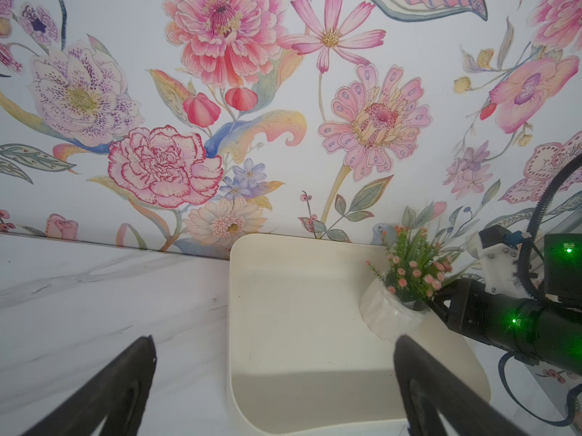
<question>What left-right shift would put the TCP in line with the white flower pot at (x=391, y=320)?
(a) left by 19 cm
(b) right by 19 cm</question>
<answer>(b)</answer>
<question>Along the approach axis only, how far from the fingertips to the white flower pot?
(a) 83 cm
(b) 42 cm
(c) 22 cm</question>
<answer>(c)</answer>
